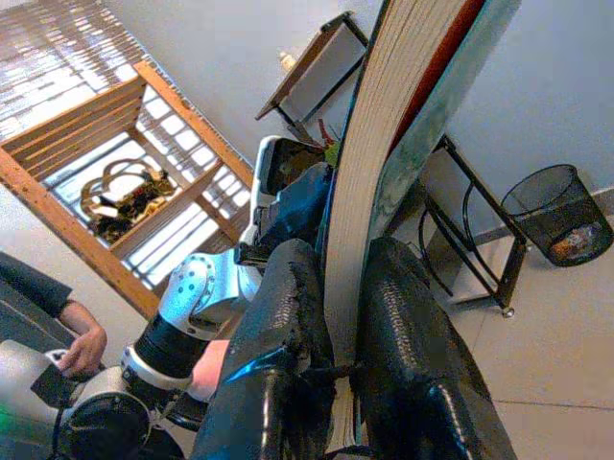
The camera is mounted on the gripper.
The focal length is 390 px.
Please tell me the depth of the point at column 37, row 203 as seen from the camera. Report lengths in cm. Roughly 108.4 centimetres.
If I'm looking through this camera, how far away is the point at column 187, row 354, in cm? Roughly 31.9 centimetres.
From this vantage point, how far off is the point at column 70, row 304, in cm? Roughly 96.8 centimetres.
